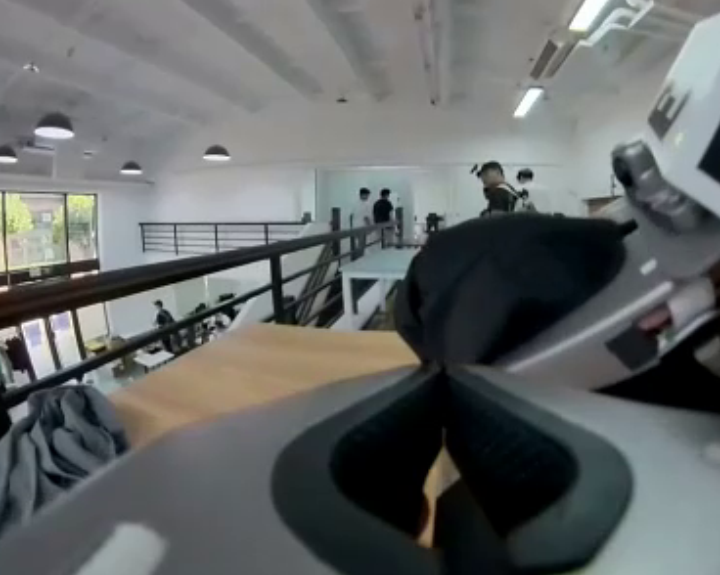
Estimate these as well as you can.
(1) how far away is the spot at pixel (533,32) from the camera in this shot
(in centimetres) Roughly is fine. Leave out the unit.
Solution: 230
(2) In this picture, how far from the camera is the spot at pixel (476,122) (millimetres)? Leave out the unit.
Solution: 4821
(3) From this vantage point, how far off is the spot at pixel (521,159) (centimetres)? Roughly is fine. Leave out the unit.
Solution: 473
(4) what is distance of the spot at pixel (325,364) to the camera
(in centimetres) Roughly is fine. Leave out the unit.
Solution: 94
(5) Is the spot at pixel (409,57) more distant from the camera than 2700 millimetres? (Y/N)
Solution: Y
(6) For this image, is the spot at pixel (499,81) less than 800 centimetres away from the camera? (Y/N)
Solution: Y
